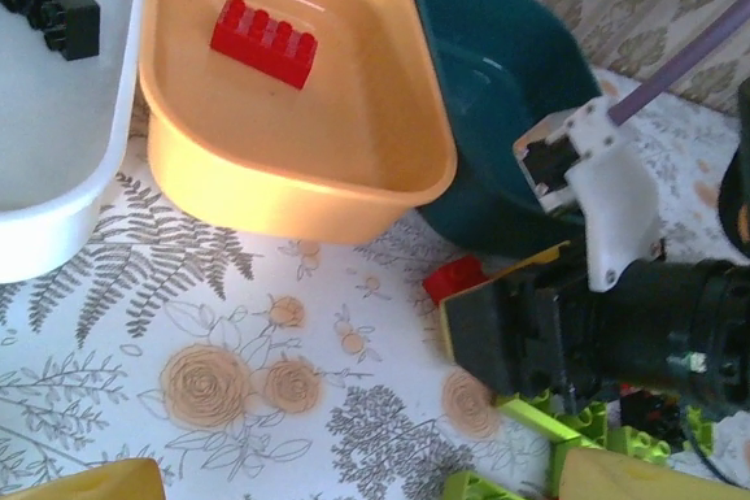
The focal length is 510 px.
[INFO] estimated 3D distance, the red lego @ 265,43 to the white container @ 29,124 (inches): 5.9
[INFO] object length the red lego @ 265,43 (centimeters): 6.2
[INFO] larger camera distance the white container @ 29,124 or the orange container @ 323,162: orange container
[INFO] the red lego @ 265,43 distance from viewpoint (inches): 12.7
